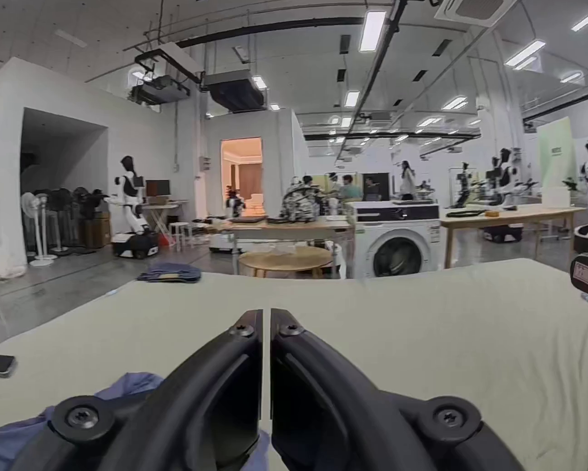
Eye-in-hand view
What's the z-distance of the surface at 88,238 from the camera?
Its depth is about 368 cm.
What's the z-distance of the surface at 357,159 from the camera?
Its depth is about 809 cm.
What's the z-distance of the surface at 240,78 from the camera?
Its depth is about 467 cm.
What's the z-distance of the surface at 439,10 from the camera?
Its depth is about 221 cm.
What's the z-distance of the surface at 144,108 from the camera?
Its depth is about 482 cm.
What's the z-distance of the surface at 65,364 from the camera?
Its depth is about 41 cm.
